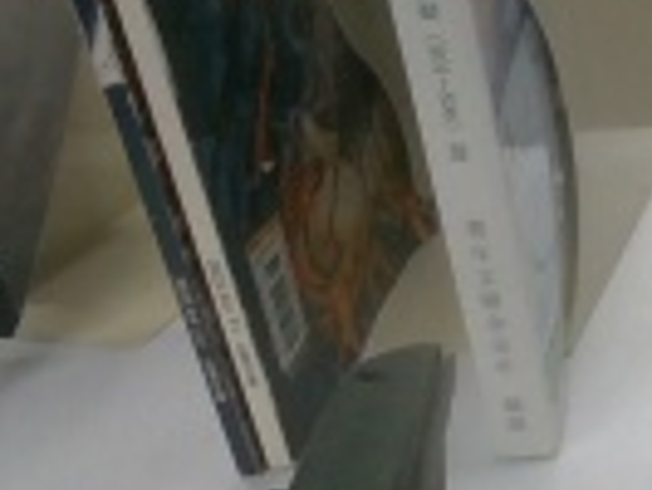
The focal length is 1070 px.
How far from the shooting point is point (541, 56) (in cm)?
26.9

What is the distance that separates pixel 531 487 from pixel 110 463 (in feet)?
0.428

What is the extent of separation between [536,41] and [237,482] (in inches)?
5.65

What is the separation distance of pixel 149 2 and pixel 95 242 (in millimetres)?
242

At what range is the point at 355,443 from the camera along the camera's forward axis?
84mm

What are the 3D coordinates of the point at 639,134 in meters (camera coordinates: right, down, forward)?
(0.109, -0.039, 0.364)

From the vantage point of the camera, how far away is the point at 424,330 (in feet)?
1.118

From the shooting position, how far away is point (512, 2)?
0.246m

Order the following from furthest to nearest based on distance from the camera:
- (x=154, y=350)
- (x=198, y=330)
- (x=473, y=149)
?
(x=154, y=350) > (x=198, y=330) > (x=473, y=149)

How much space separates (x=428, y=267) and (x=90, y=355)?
0.396 feet

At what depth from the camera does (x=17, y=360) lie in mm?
398

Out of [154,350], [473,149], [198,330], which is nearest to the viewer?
[473,149]

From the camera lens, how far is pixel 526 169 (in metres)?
0.254

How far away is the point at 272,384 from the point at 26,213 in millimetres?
142

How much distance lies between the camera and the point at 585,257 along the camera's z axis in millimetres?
314

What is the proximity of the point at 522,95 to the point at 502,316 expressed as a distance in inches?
2.06

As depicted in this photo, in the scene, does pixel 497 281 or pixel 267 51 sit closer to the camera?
pixel 497 281

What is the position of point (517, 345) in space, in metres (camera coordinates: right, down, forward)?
(0.047, 0.024, 0.257)

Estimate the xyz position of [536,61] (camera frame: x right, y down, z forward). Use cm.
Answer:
(5.3, -4.6, 26.6)

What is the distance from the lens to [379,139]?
358mm

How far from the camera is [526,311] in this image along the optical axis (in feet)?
0.827
